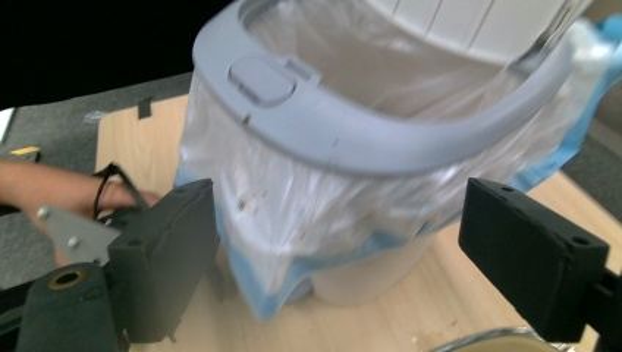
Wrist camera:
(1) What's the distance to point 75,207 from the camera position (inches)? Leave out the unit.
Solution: 11.5
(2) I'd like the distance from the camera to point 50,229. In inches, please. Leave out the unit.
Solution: 8.9
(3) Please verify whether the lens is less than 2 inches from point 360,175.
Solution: no
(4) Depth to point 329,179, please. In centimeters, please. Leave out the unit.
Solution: 13.1
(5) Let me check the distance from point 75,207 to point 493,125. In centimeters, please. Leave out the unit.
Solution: 33.8
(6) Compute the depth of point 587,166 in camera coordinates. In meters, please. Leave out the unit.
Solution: 1.237
